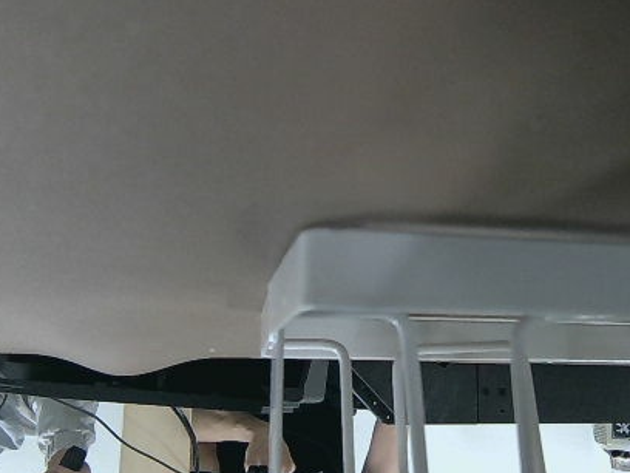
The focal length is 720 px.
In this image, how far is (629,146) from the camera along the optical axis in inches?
3.33

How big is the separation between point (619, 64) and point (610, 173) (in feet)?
0.109

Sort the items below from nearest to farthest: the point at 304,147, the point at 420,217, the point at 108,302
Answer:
the point at 304,147 < the point at 420,217 < the point at 108,302

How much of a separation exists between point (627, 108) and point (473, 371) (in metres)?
0.493

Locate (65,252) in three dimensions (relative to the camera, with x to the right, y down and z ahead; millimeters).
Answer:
(-51, 3, 154)

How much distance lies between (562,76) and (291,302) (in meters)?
0.077

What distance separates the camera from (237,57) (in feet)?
0.218

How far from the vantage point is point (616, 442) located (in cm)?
68.2

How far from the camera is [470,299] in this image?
12.3 cm

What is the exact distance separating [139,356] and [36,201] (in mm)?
297

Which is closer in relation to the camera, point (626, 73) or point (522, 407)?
point (626, 73)

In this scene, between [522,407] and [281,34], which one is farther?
[522,407]

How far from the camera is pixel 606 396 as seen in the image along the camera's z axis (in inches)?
22.28

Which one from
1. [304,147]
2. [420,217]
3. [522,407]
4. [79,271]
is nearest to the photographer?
[304,147]

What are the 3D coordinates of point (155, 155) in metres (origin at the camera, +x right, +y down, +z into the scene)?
(-0.020, -0.010, 0.093)

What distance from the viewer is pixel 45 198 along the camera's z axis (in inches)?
4.47

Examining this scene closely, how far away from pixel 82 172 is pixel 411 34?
0.056 meters

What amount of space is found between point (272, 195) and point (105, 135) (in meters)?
0.029

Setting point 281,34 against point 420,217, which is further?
point 420,217

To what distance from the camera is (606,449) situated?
27.22 inches

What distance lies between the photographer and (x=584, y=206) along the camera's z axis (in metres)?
0.111

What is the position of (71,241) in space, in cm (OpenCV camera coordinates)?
(-4.7, 0.1, 14.4)

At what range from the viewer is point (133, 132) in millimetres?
86
